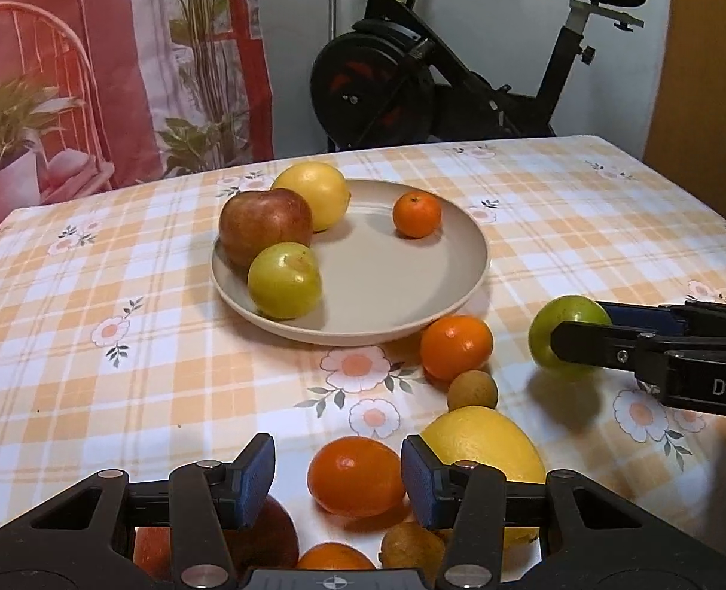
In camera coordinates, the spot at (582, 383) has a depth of 24.5 centimetres.
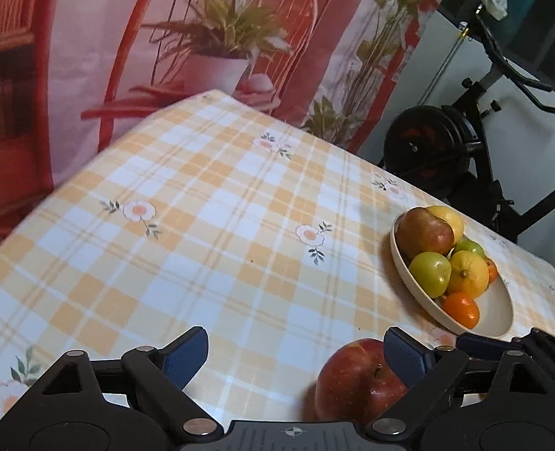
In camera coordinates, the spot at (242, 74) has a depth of 61.2 centimetres.
